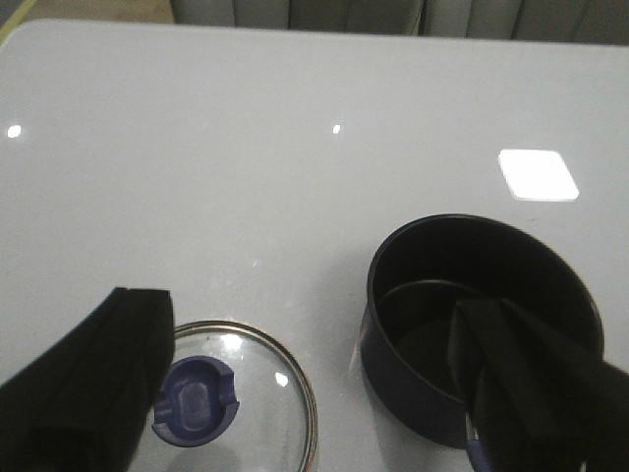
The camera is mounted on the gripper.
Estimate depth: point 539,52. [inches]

31.7 in

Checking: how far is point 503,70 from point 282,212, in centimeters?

46.5 cm

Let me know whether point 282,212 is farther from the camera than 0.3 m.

yes

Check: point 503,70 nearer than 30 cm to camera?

no

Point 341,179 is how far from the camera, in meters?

0.565 m

